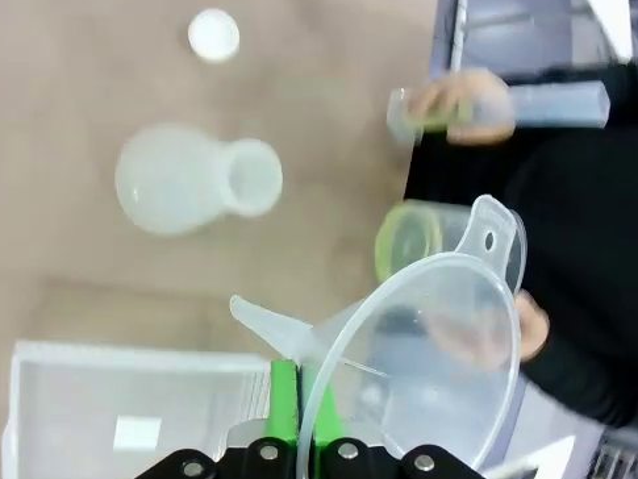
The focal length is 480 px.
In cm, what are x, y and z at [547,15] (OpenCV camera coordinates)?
(100.0, -97.9, 175.3)

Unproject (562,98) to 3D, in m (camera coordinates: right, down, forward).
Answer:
(0.228, -0.134, 0.395)

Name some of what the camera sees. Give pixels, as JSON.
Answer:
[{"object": "frosted conical flask", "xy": [197, 182]}, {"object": "clear funnel", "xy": [430, 345]}]

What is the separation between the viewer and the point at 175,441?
475mm

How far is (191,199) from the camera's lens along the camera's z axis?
465 mm

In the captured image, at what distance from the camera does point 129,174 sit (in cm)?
42.2

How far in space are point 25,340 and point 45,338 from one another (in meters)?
0.02

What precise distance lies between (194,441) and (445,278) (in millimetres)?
431

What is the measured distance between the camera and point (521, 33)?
262.6cm

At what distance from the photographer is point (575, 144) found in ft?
1.89

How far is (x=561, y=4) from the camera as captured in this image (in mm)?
2994

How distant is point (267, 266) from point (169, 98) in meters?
0.21

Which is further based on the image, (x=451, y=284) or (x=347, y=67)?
(x=347, y=67)

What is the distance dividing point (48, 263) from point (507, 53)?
273.7 cm

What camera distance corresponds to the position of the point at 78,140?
38.8 cm

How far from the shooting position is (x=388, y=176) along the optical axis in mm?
647

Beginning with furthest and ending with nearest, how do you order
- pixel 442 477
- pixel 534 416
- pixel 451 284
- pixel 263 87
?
pixel 534 416
pixel 263 87
pixel 451 284
pixel 442 477

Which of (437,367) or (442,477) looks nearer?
(442,477)
